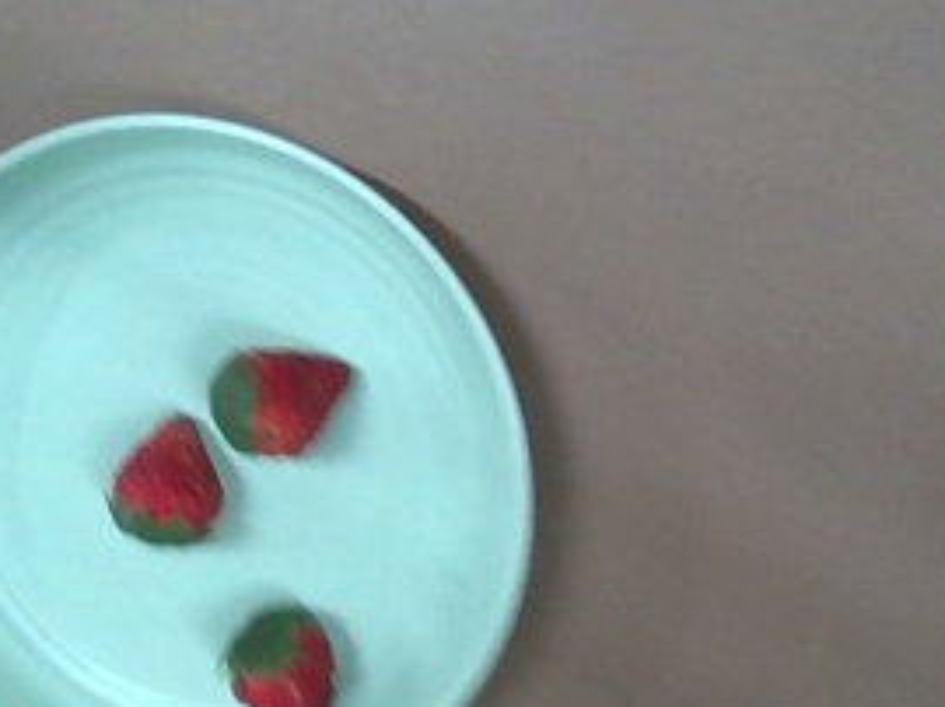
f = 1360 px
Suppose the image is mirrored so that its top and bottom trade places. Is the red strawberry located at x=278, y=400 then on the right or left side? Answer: Left.
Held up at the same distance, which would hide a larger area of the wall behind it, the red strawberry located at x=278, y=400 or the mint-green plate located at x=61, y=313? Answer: The mint-green plate.
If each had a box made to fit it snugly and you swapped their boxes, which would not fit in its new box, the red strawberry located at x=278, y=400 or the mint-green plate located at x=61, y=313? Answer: The mint-green plate.
